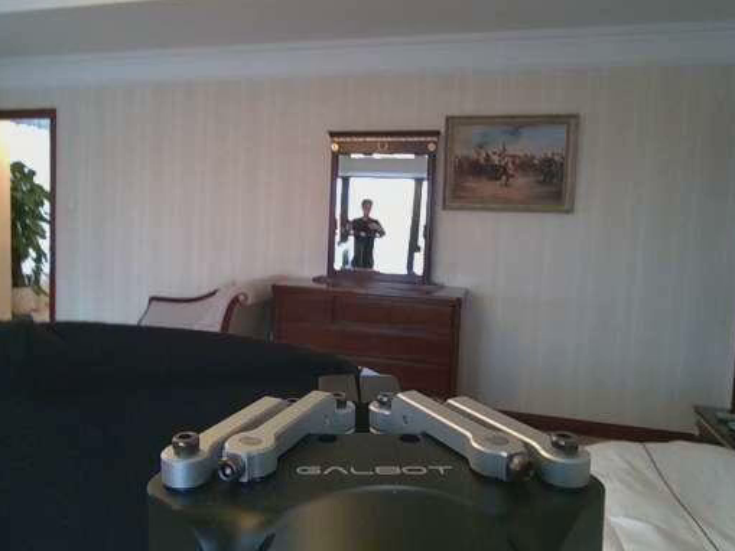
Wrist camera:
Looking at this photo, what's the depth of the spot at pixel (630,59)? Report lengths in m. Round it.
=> Roughly 3.4 metres from the viewpoint.
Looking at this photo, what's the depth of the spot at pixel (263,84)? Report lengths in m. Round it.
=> Roughly 3.9 metres from the viewpoint.
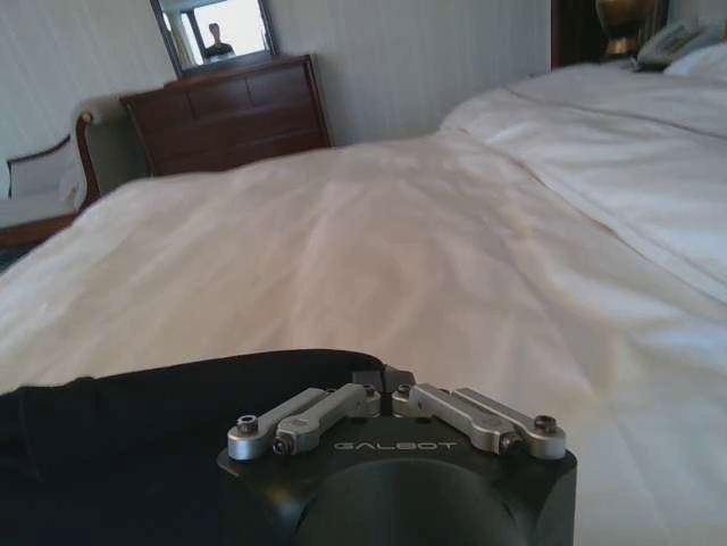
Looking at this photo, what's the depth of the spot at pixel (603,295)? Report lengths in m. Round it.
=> Roughly 0.4 metres from the viewpoint.
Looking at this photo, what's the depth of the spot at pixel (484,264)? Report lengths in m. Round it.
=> Roughly 0.5 metres from the viewpoint.
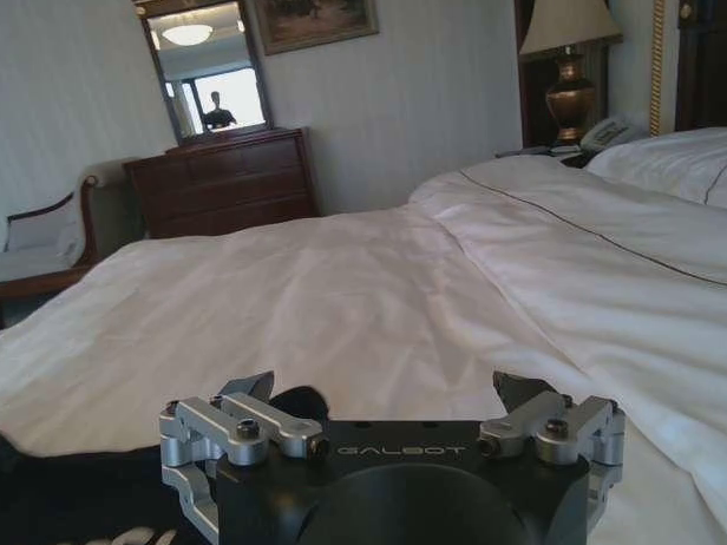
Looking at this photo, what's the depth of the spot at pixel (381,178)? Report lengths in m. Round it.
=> Roughly 3.5 metres from the viewpoint.
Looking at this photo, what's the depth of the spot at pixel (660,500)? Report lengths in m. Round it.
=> Roughly 0.3 metres from the viewpoint.
